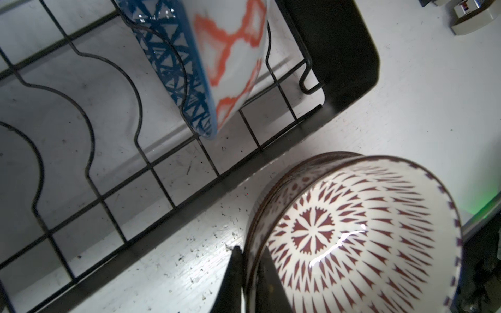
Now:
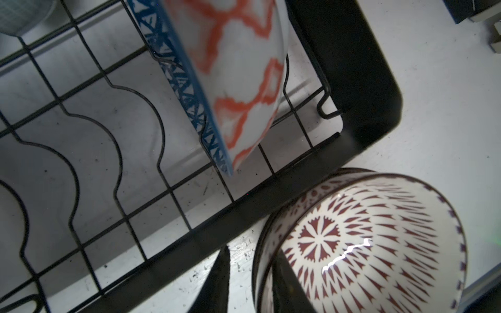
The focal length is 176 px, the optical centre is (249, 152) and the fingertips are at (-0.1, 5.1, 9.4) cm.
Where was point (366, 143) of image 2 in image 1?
[346, 103]
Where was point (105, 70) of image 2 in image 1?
[70, 36]
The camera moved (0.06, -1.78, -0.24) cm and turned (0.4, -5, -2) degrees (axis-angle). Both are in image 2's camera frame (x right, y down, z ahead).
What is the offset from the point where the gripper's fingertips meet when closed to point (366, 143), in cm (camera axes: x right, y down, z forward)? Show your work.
Match in image 1: (346, 103)
Lens distortion: small
Corrected for the turn = (346, 103) rotated by (-0.4, 5, 2) degrees = (369, 106)
Shift in y = 106 − 143 = -37 px
Pixels from centre = 106 − 152 = -46 px
Depth = (focal length × move down − pixels from centre × move ahead) / shift = (176 × (-1.78) − (-46) × (-0.24)) / (-37) = (-313.28 − 11.04) / (-37) = -324.32 / (-37) = 8.8 cm
Right of the camera = (x − centre x) × depth / focal length = (366 − 249) × 8.8 / 176 = 5.9 cm
Down from the camera = (y − centre y) × depth / focal length = (143 − 152) × 8.8 / 176 = -0.5 cm
Offset = (right, down, depth) − fingertips = (5.9, -0.5, 8.8) − (-0.1, 5.1, 9.4) = (6.0, -5.6, -0.6) cm
Is that point where the fingertips would close? no
